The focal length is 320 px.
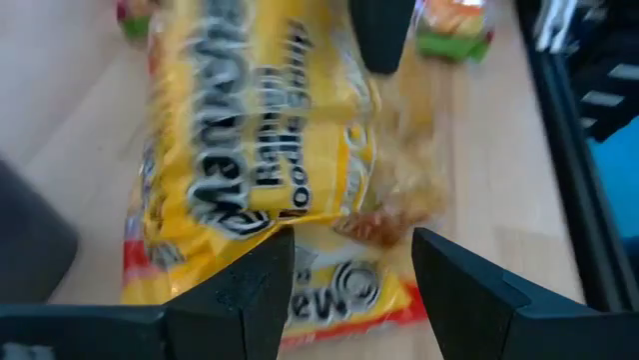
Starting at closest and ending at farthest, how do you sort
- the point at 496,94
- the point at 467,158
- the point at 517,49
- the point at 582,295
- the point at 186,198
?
the point at 186,198, the point at 582,295, the point at 467,158, the point at 496,94, the point at 517,49

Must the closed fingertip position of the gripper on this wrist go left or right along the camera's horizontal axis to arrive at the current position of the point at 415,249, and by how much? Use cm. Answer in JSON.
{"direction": "right", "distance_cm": 2.0}

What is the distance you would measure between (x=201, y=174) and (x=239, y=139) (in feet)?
0.05

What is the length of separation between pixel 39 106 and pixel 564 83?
0.40 metres

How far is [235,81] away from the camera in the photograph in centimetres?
10.0

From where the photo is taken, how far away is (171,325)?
36 millimetres

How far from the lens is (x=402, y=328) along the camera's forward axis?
0.16 m

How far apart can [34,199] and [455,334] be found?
0.17 m

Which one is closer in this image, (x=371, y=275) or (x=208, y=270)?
(x=208, y=270)

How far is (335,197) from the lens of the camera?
0.357 feet

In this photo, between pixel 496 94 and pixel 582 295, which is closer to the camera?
pixel 582 295

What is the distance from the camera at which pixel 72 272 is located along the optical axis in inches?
6.46

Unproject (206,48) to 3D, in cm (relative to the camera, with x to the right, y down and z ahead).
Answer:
(-3.6, -4.2, 10.1)

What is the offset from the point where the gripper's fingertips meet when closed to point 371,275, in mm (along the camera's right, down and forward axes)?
(12, 22, 34)

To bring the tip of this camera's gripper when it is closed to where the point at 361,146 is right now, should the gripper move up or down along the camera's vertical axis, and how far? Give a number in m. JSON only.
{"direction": "up", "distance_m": 0.032}

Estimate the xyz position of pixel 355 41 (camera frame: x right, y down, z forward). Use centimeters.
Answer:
(1.2, -5.0, 11.3)

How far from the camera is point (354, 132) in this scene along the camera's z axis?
0.368 ft

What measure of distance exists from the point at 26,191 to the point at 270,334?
134 millimetres

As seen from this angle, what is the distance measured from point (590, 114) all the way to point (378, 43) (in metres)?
0.51

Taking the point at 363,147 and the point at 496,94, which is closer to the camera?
the point at 363,147

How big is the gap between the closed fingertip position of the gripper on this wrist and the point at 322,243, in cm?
2.5

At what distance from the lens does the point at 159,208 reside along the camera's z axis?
0.338 feet

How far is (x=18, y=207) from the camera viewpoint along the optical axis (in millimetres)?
132

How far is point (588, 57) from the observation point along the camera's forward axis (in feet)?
1.29

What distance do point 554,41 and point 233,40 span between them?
0.32m

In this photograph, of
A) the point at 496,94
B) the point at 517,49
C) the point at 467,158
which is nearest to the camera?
the point at 467,158

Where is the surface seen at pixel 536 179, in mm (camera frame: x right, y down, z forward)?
(147, -3, 220)
